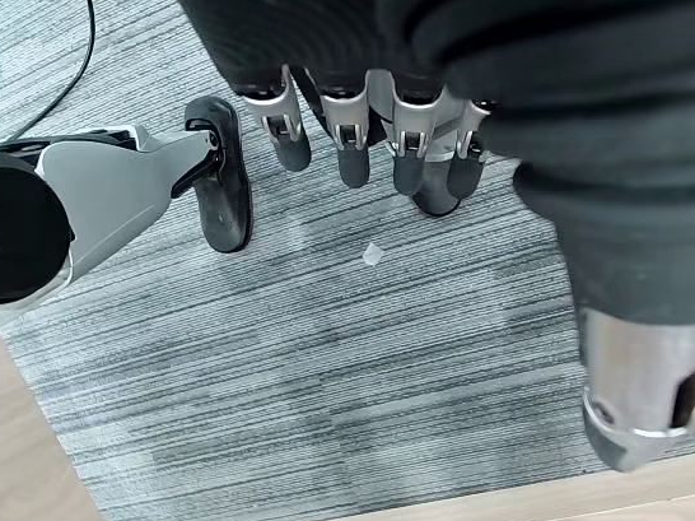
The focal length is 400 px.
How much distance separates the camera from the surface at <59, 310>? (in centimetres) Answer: 58.2 cm
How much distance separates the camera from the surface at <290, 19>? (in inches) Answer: 2.6 in
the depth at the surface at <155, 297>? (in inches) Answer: 21.8 in
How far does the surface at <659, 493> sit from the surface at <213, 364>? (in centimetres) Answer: 53.1 cm
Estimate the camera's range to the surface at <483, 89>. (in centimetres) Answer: 6.0 cm
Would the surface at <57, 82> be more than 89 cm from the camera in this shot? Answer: nope
